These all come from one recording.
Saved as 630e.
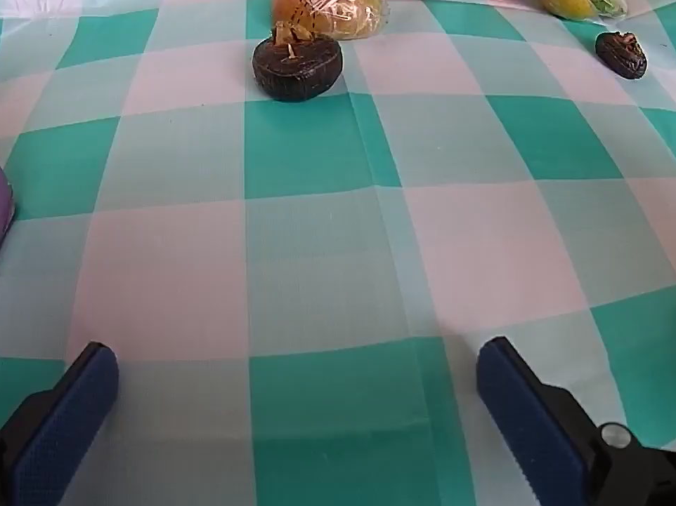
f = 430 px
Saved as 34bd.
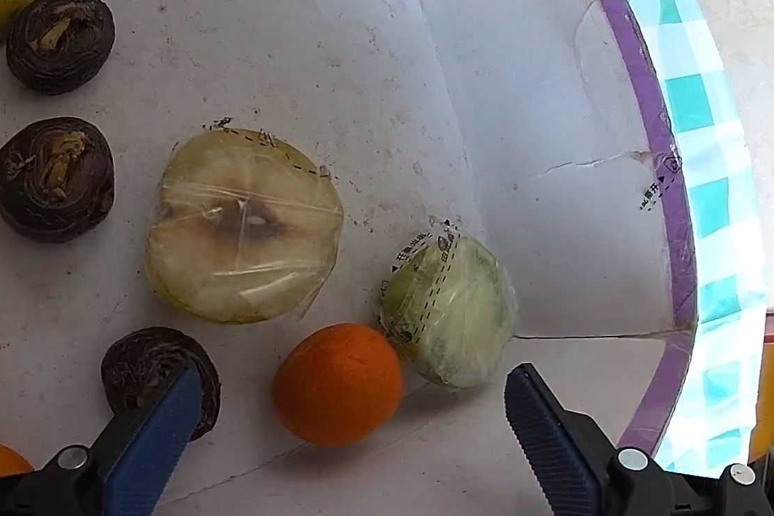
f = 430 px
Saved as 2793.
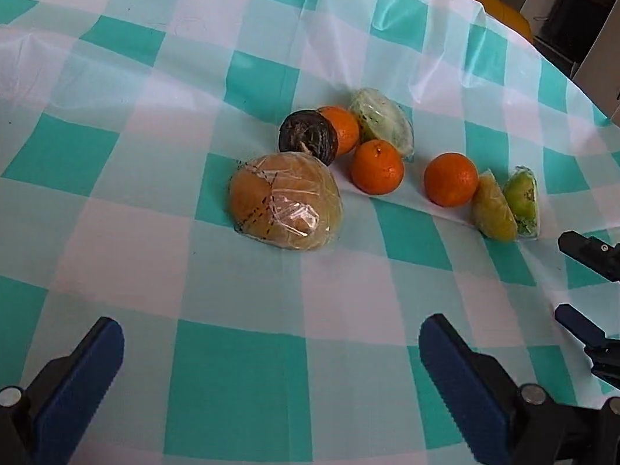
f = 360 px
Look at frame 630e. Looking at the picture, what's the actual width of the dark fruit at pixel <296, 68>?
3.8 cm.
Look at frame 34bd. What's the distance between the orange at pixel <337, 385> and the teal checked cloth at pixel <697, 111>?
45.3 cm.
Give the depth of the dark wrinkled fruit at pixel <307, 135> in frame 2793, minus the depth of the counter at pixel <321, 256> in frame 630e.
8.2 cm.
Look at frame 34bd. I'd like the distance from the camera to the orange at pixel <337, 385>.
13.3 cm.
